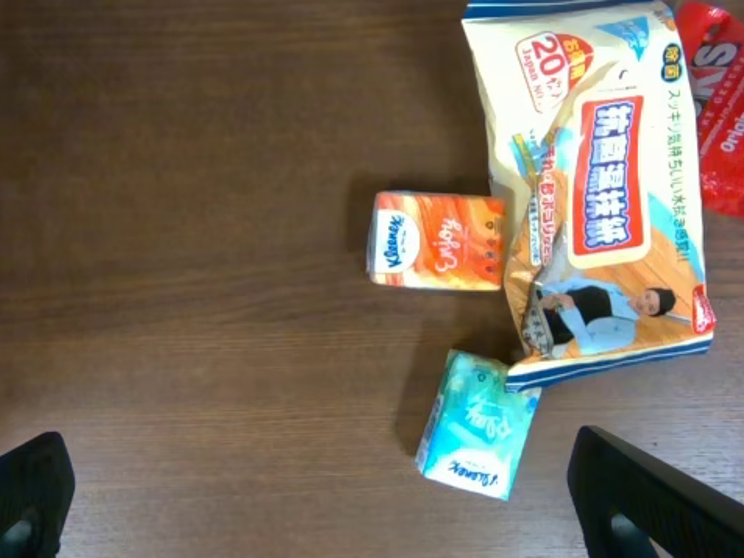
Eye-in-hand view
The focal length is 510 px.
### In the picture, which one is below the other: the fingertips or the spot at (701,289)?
The fingertips

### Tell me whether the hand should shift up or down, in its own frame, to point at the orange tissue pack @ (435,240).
Down

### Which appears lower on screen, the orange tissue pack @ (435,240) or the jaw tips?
The jaw tips

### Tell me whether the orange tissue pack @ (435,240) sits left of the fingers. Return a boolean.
False

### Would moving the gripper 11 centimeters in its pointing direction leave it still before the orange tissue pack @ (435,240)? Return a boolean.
True

